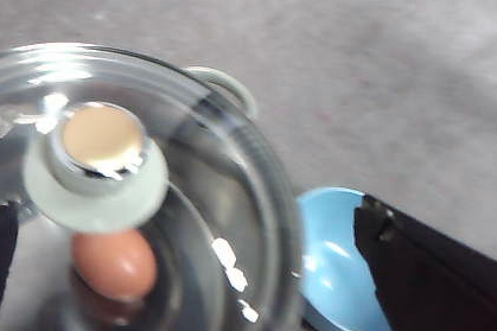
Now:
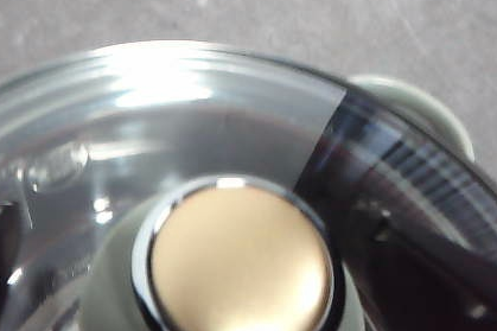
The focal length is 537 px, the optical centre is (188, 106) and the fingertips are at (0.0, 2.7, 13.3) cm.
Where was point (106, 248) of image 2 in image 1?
[37, 146]
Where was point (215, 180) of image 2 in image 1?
[89, 105]
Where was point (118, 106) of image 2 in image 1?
[39, 81]
